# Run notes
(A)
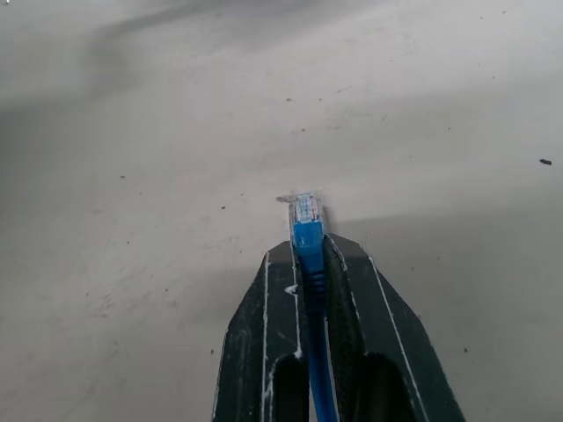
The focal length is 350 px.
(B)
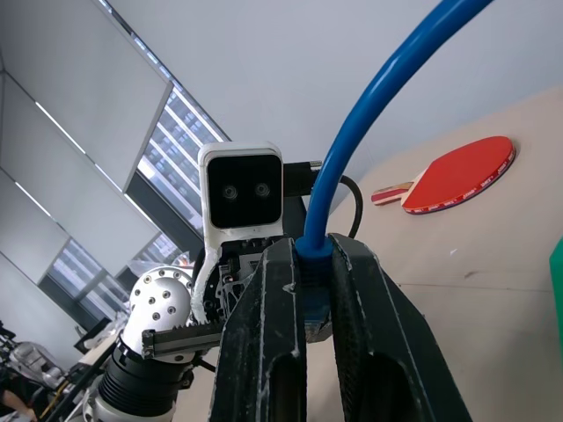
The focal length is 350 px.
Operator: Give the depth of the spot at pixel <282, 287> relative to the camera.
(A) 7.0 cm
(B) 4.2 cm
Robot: A
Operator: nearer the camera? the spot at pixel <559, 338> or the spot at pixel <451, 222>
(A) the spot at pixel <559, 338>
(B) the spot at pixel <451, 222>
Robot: A
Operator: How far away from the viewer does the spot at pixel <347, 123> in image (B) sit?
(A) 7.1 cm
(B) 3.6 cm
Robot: A
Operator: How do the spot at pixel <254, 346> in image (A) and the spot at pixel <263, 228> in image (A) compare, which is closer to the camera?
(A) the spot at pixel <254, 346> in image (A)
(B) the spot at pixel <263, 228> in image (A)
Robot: A
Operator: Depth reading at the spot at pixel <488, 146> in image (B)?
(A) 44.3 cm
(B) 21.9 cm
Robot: A
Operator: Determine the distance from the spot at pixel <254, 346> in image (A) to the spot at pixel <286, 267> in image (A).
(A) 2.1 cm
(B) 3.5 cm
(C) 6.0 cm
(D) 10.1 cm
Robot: A
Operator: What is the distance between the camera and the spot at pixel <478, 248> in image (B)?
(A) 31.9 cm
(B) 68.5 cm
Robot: A
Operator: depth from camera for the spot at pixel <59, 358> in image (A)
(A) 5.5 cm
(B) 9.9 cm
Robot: B
